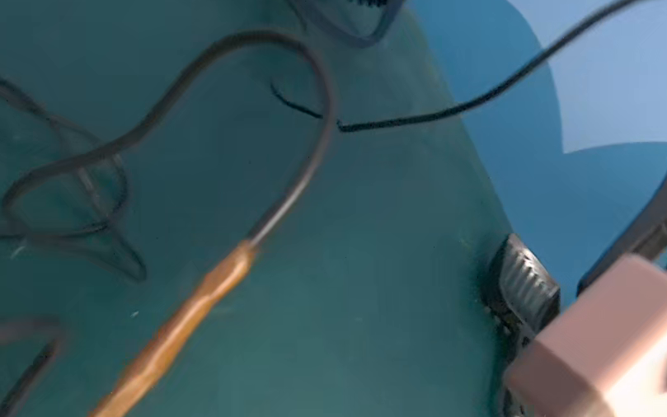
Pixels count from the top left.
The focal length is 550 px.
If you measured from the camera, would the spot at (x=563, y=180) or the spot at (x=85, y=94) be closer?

The spot at (x=85, y=94)

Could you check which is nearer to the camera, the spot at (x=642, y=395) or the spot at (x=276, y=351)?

The spot at (x=642, y=395)

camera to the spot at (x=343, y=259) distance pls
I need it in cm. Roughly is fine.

About 39 centimeters

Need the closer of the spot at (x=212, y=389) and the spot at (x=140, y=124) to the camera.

The spot at (x=212, y=389)

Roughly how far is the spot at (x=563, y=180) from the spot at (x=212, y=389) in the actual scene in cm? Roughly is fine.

About 52 centimeters

